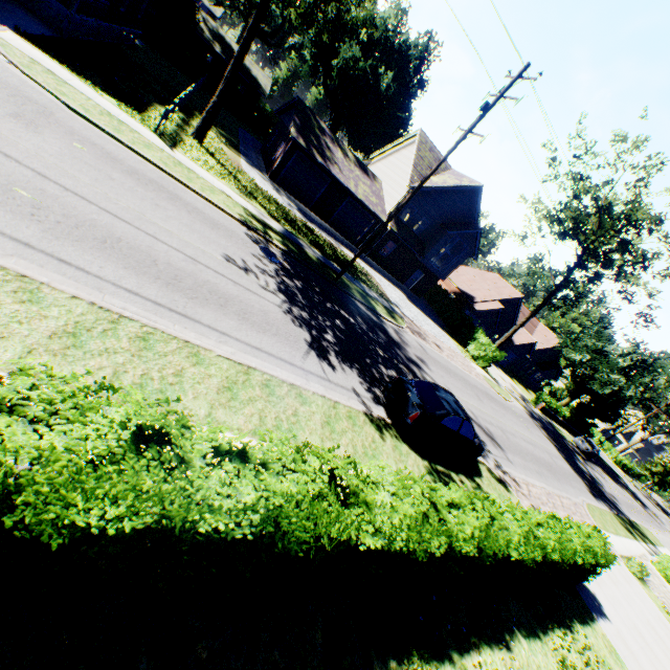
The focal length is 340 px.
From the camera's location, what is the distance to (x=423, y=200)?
98.6 ft

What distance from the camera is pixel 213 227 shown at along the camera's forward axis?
1202cm

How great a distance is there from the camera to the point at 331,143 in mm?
28047

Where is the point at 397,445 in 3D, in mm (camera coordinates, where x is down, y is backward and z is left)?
(3225, -9781, -1819)

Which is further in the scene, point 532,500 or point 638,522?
point 638,522

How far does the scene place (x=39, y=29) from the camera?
14.1m

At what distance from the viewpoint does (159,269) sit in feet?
26.5

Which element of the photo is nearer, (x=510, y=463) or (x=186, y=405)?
(x=186, y=405)

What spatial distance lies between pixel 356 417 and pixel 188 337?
4875 mm

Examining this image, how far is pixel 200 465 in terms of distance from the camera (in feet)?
11.0

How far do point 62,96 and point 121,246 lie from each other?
7.59 m

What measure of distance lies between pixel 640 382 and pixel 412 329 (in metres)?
38.7

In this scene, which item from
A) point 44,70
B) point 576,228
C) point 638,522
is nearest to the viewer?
point 44,70

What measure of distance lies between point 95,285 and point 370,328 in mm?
11902

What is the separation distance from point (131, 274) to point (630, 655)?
18.4 metres

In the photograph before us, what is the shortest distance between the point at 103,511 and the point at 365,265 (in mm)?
27058

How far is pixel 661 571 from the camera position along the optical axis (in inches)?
725

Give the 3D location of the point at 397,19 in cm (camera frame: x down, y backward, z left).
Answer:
(-5067, -5378, -1000)

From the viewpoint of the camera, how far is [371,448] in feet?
28.6

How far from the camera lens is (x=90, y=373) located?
298 cm

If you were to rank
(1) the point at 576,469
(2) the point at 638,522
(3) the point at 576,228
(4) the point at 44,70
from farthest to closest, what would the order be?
(2) the point at 638,522
(1) the point at 576,469
(3) the point at 576,228
(4) the point at 44,70

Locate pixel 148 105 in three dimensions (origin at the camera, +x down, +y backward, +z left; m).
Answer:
(-11.88, -17.31, 9.66)

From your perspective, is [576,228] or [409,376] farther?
[576,228]
